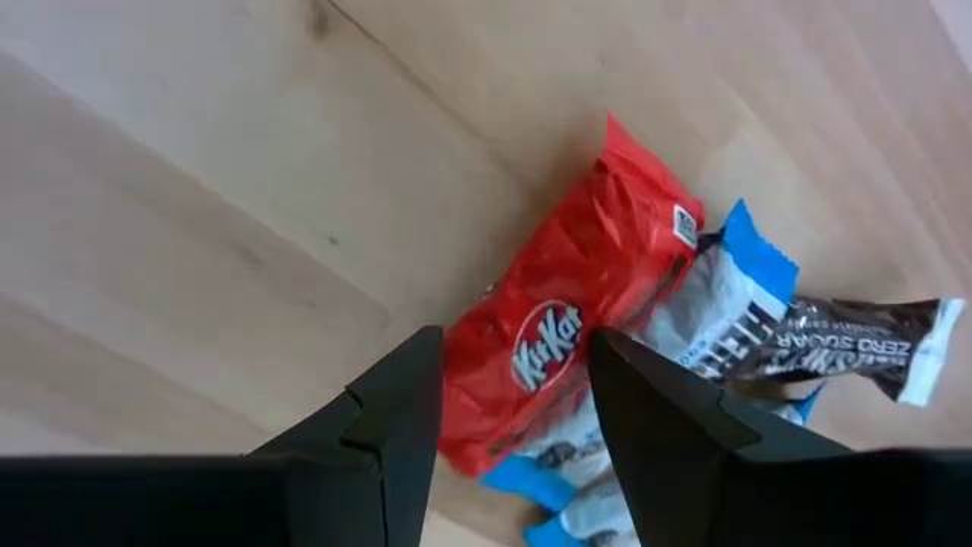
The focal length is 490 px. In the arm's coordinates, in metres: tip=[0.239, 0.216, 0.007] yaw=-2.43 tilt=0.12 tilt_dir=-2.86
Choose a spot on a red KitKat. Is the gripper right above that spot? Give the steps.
Red KitKat: at (565, 328)
Going straight down, the gripper lands at: (531, 354)
Error right in the picture ≈ 0.007 m
Error up in the picture ≈ 0.008 m
Picture right, in the arm's axes = (cos(yaw), sin(yaw)) = (cos(-2.43), sin(-2.43)) = (-0.757, -0.653)
Picture up, in the arm's axes = (-sin(yaw), cos(yaw)) = (0.653, -0.757)
Move = error right × picture right + error up × picture up = 0.007 × (-0.757, -0.653) + 0.008 × (0.653, -0.757) = (0.000, -0.011) m
Goal = tip + move = (0.239, 0.216) + (0.000, -0.011) = (0.239, 0.205) m
Distance to move = √(0.000² + (-0.011)²) = 0.011 m
Lined up (within 0.02 m)? 0.011 < 0.02, so yes
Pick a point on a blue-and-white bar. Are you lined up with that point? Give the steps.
Blue-and-white bar: at (726, 310)
Going straight down, the gripper lands at: (531, 354)
Error right in the picture ≈ 0.042 m
Error up in the picture ≈ 0.010 m
Picture right, in the arm's axes = (cos(yaw), sin(yaw)) = (cos(-2.43), sin(-2.43)) = (-0.757, -0.653)
Picture up, in the arm's axes = (-sin(yaw), cos(yaw)) = (0.653, -0.757)
Move = error right × picture right + error up × picture up = 0.042 × (-0.757, -0.653) + 0.010 × (0.653, -0.757) = (-0.025, -0.035) m
Goal = tip + move = (0.239, 0.216) + (-0.025, -0.035) = (0.214, 0.181) m
Distance to move = √((-0.025)² + (-0.035)²) = 0.043 m
Lined up (within 0.02 m)? 0.043 ≥ 0.02, so no
